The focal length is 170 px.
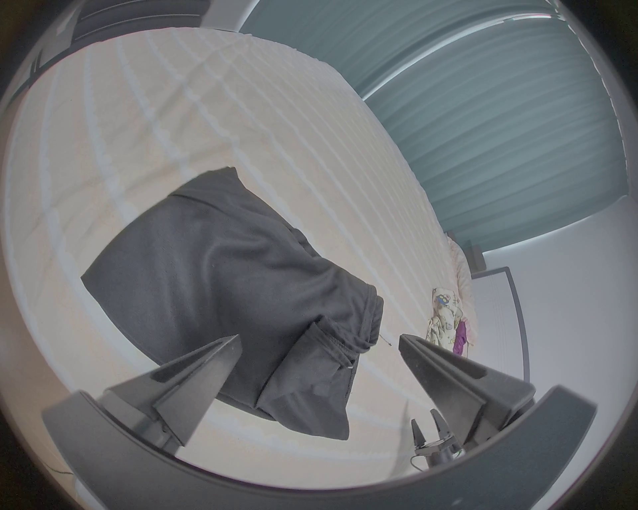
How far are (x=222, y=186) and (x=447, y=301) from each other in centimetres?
69.2

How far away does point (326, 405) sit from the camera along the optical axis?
6.68 inches

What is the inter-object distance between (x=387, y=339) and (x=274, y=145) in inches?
16.07

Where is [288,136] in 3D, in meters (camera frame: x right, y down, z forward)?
(-0.054, -0.220, 0.280)

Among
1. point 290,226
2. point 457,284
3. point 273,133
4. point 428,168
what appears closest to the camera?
point 290,226

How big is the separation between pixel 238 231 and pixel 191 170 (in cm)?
9.7

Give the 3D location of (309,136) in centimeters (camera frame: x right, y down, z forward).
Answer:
(-1.8, -24.9, 32.1)

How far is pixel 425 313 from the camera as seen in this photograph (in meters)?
0.47

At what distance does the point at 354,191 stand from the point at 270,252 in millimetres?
274

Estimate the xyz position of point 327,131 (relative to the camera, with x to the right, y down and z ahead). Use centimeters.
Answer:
(2.5, -31.1, 38.0)

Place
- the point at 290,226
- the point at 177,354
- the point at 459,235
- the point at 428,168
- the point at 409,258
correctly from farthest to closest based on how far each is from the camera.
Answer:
the point at 459,235
the point at 428,168
the point at 409,258
the point at 290,226
the point at 177,354

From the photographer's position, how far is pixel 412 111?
3.120ft

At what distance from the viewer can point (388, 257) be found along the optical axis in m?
0.39

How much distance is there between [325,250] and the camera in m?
0.26

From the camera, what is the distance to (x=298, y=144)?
291 mm

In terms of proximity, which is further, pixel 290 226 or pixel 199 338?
pixel 290 226

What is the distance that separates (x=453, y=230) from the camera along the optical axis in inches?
56.24

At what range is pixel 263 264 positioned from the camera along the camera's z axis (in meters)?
0.17

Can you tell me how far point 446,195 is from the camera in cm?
124.0

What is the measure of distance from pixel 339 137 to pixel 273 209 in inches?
13.50

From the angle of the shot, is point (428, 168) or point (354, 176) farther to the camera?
point (428, 168)

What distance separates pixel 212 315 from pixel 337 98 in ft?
2.64
